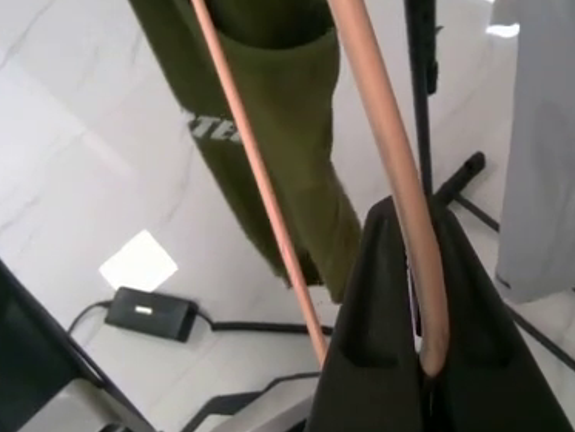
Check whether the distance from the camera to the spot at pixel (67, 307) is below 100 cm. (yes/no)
No.
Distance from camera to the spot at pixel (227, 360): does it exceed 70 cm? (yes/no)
Yes.
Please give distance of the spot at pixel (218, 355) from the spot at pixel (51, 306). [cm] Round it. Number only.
47
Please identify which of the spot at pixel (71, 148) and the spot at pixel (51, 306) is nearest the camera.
spot at pixel (51, 306)
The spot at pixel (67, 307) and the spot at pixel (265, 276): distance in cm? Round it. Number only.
52
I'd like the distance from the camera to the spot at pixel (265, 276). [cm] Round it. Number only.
123
